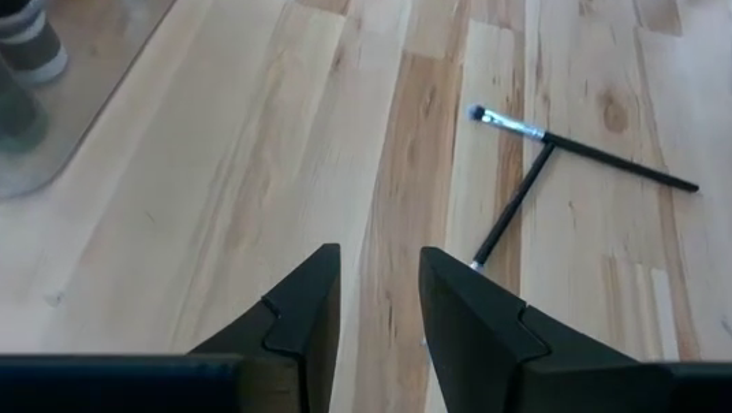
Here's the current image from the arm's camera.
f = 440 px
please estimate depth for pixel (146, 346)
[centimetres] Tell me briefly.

Relative to the camera, pixel (146, 346) sits at a depth of 19.7 centimetres.

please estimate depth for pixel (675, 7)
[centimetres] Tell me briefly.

Relative to the camera, pixel (675, 7) sits at a depth of 37.9 centimetres.

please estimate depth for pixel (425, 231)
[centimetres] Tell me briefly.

Relative to the camera, pixel (425, 231) sits at a depth of 24.7 centimetres.

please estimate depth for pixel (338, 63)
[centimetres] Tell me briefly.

Relative to the camera, pixel (338, 63) sits at a depth of 28.9 centimetres.

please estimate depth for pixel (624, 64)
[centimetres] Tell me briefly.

Relative to the camera, pixel (624, 64) sits at a depth of 33.6 centimetres.

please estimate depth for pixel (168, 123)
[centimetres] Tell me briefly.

Relative to the camera, pixel (168, 123) sits at a depth of 24.8 centimetres.

